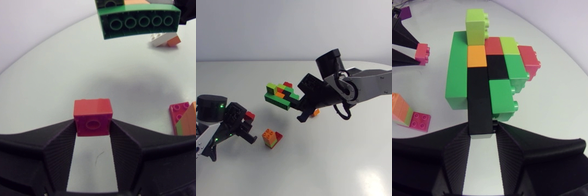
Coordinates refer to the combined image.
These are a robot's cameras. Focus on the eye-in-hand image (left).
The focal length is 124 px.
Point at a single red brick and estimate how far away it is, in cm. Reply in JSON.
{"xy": [92, 116], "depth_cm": 10.2}
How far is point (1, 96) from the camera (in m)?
0.34
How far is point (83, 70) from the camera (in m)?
0.27
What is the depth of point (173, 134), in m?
0.13
